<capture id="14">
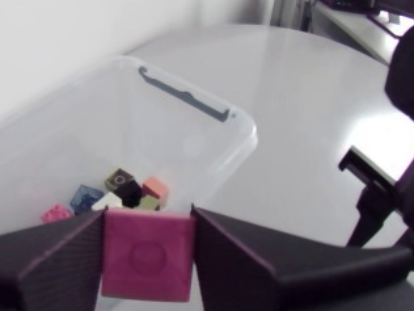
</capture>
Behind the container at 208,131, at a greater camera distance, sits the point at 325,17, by 89.6 centimeters.
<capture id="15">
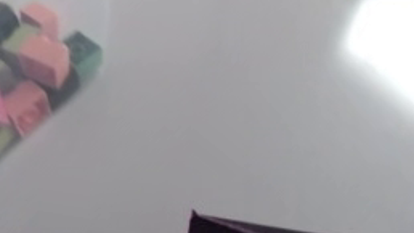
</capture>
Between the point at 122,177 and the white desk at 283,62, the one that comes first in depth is the point at 122,177.
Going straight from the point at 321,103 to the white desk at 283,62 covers 5.5 centimeters.
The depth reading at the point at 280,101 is 32.2 centimeters.
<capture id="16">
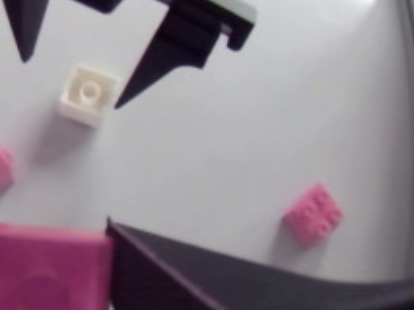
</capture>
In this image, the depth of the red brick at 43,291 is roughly 8.9 centimeters.
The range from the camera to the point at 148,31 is 33.5 centimeters.
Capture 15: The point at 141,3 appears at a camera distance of 35.8 centimeters.
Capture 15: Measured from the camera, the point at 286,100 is 32.4 centimeters away.
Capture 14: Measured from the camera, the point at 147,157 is 39.2 centimeters away.
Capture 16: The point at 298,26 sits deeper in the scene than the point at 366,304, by 33.2 centimeters.
